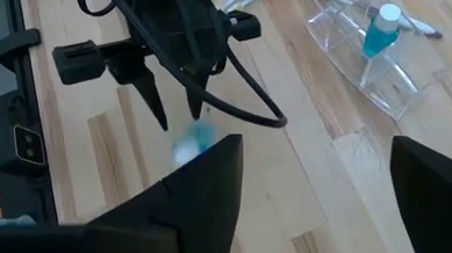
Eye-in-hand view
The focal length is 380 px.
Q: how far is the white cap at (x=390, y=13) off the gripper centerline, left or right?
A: 105 mm right, approximately.
